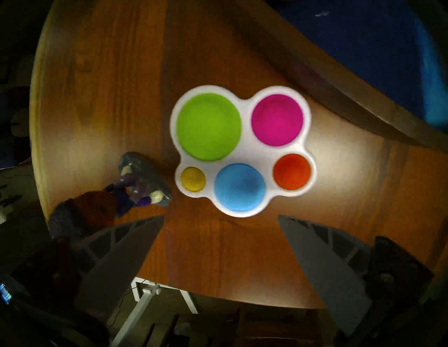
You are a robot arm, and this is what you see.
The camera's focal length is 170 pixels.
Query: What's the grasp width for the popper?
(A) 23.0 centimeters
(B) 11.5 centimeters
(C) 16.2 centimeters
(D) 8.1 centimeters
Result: B
